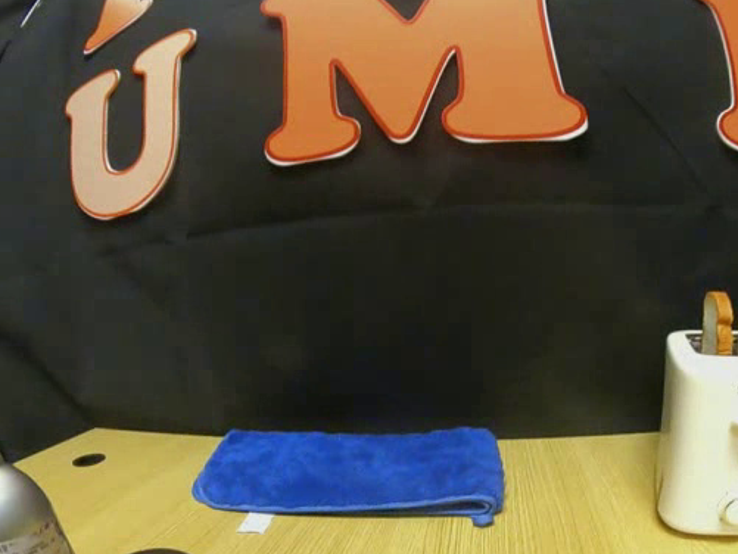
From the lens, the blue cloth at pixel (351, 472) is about 43.7 centimeters away.
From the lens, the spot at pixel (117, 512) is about 38.9 centimeters away.
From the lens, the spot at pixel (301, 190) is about 54.8 centimeters away.
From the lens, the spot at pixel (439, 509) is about 36.0 centimeters away.
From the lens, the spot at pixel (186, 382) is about 63.4 centimeters away.
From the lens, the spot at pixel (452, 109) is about 48.3 centimeters away.
